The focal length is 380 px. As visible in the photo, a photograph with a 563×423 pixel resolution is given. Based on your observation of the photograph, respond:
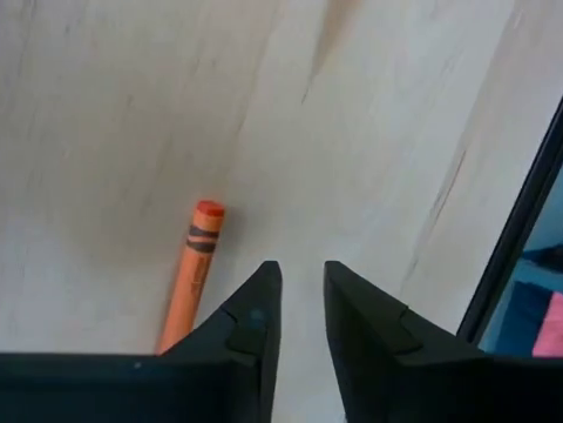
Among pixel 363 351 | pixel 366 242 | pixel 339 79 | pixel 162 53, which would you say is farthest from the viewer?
pixel 366 242

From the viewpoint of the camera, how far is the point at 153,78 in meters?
0.10

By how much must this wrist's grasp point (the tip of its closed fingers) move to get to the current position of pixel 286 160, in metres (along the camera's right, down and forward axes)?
(-0.005, -0.036, 0.011)

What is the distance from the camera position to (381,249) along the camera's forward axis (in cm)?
15.1

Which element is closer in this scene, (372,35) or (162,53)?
(162,53)

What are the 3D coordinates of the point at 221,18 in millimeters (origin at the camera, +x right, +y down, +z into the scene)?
(-16, -51, 99)

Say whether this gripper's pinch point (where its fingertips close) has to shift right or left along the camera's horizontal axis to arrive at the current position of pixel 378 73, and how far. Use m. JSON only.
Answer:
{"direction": "right", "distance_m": 0.025}

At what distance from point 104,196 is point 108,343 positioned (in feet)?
0.15

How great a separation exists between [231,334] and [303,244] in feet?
0.24

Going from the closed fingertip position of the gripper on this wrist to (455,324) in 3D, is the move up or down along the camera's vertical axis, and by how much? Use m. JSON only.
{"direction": "down", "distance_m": 0.036}

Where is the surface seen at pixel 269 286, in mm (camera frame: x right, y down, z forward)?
(-3, 17, 85)

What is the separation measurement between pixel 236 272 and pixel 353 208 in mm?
48

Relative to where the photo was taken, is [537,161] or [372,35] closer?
[372,35]

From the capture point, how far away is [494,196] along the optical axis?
172 mm

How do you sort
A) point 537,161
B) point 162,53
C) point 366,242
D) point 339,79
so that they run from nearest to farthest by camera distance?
point 162,53 < point 339,79 < point 366,242 < point 537,161

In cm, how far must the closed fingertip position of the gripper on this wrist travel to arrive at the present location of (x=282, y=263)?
2.3

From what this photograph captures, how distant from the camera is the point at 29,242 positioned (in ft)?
0.31

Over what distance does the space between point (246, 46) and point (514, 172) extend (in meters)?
0.14

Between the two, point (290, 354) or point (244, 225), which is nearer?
point (244, 225)

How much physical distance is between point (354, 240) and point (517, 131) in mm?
90

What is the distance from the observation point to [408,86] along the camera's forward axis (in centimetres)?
13.3

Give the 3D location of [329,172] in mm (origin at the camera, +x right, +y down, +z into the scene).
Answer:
(16, -13, 129)

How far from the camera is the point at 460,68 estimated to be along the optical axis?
0.14 m

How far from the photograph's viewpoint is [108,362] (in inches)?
1.35

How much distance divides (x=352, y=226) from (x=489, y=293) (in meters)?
0.10

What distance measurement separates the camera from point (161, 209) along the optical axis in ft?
0.35

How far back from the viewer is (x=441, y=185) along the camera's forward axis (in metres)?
0.15
